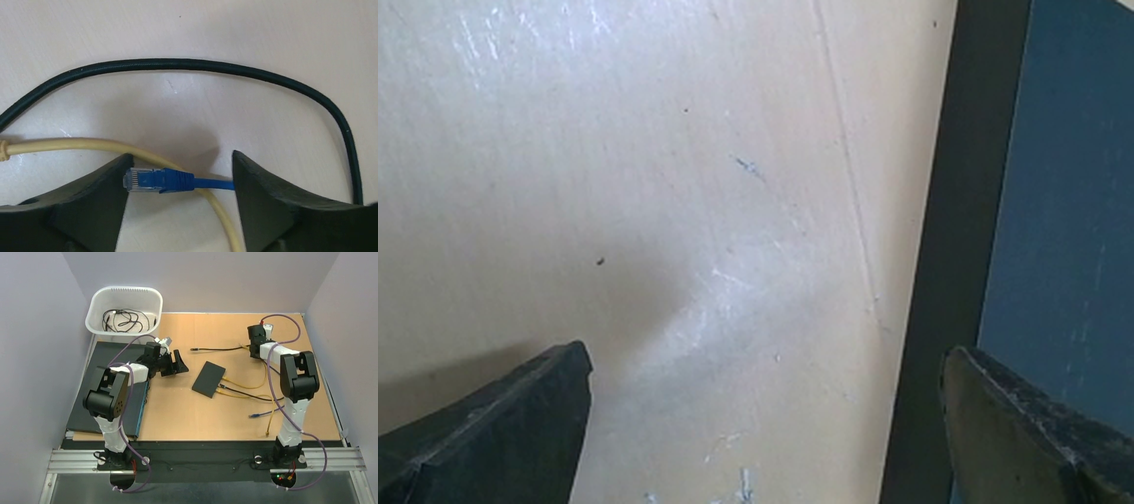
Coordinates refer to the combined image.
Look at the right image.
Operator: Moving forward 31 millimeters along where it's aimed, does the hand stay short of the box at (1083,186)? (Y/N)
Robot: Y.
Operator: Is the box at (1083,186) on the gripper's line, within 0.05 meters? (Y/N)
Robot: N.
